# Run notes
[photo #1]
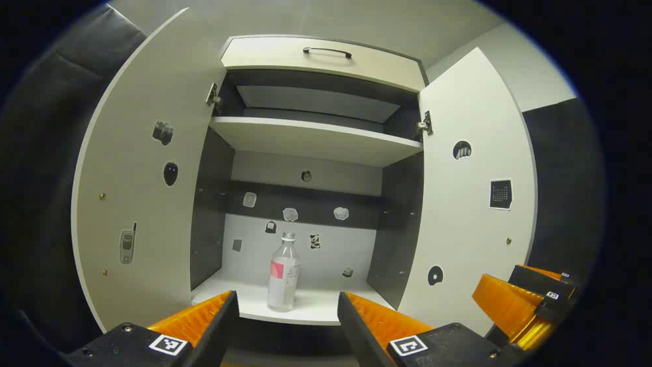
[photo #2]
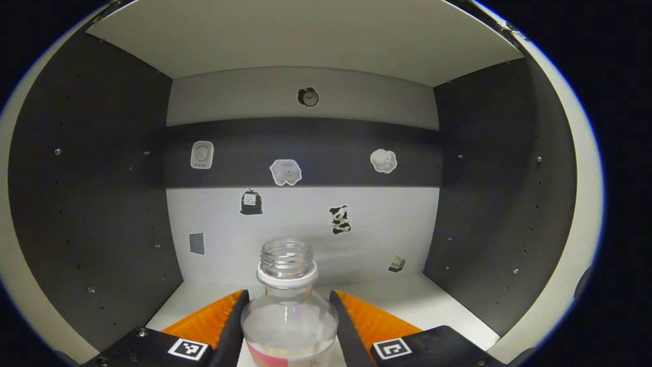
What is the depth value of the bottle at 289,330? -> Approximately 78 mm.
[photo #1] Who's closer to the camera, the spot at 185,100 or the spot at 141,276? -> The spot at 141,276.
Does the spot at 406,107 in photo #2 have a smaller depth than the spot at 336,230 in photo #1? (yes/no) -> Yes.
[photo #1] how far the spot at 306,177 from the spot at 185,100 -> Approximately 447 mm.
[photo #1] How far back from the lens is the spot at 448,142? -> Approximately 340 mm.
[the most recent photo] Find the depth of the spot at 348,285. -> Approximately 343 mm.
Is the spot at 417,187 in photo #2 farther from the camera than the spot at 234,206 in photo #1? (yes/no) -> No.
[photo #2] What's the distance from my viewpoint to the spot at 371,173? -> Approximately 331 mm.
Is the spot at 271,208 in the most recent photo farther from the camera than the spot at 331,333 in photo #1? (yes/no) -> No.
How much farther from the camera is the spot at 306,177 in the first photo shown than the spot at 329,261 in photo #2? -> 318 mm.
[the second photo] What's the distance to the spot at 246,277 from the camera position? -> Approximately 308 mm.
